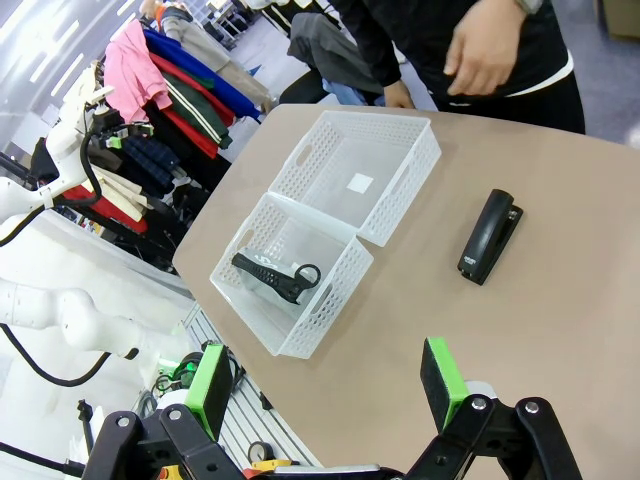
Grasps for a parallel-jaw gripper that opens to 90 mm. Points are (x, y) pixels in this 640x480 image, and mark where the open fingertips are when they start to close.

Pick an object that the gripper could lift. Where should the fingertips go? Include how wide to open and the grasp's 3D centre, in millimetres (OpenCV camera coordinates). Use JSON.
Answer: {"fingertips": [[469, 223], [514, 247]], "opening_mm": 77, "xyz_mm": [220, -15, 432]}

